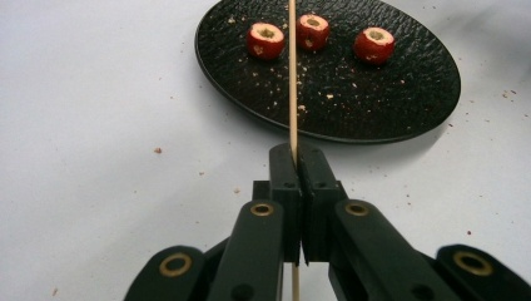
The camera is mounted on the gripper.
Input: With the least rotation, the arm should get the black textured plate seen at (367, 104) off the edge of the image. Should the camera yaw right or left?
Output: left
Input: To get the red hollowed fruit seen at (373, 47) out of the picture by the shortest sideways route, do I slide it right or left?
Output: right
